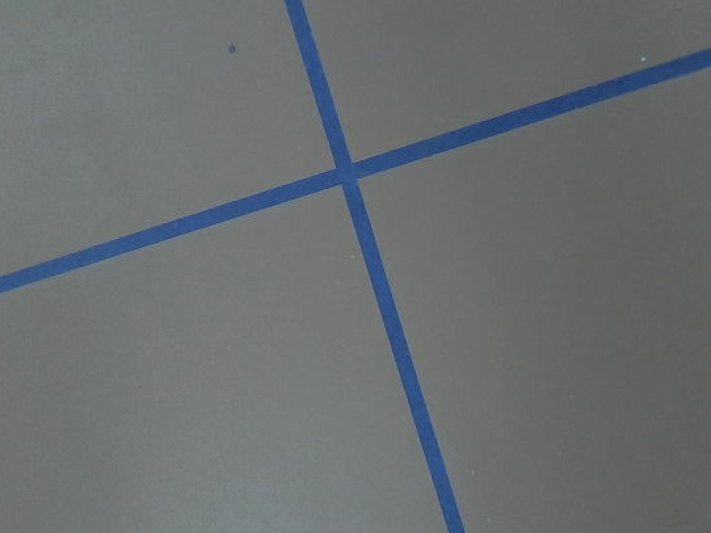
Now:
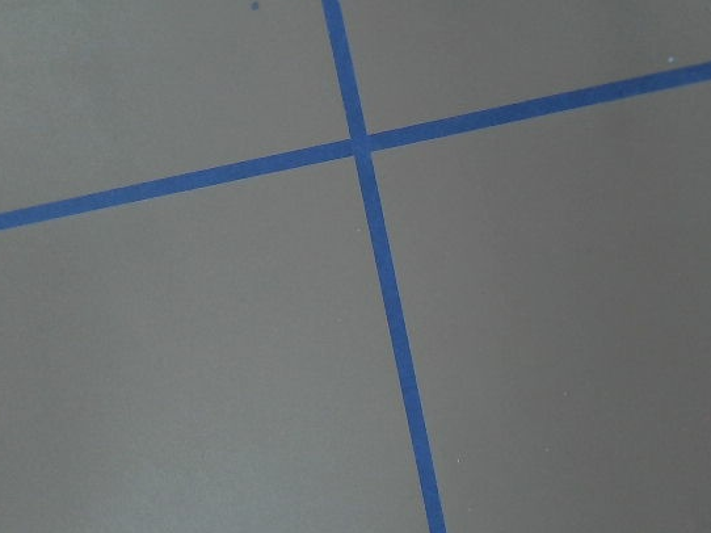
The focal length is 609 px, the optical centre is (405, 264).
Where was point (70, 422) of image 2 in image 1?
[95, 466]
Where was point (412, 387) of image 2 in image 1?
[421, 405]
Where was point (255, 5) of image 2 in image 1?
[232, 49]
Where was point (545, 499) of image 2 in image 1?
[562, 503]
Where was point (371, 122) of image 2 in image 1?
[355, 151]
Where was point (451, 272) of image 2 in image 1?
[448, 288]
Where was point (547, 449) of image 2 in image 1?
[560, 454]
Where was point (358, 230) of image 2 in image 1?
[353, 256]
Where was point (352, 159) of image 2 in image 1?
[339, 188]
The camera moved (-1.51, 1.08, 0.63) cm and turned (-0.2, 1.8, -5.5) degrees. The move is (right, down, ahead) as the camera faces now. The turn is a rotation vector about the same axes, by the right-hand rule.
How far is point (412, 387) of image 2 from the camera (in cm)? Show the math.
In image 1: (421, 405)
Lens distortion: small
Corrected for the turn = (421, 405) rotated by (0.2, -1.8, 5.5) degrees = (388, 403)
Shift in x = 388 - 412 = -24 px
Pixels from centre = 388 - 405 = -17 px
Depth = (focal length × move right - pixels from centre × move ahead) / shift = (609 × (-1.51) - (-17) × 0.63) / (-24) = (-919.59 - (-10.71)) / (-24) = -908.88 / (-24) = 37.9 cm
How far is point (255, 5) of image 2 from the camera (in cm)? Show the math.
In image 1: (232, 49)
Lens distortion: small
Corrected for the turn = (232, 49) rotated by (0.2, -1.8, 5.5) degrees = (233, 28)
Shift in y = 28 - 5 = 23 px
Pixels from centre = 28 - 264 = -236 px
Depth = (focal length × move down - pixels from centre × move ahead) / shift = (609 × 1.08 - (-236) × 0.63) / 23 = (657.72 - (-148.68)) / 23 = 806.4 / 23 = 35.1 cm
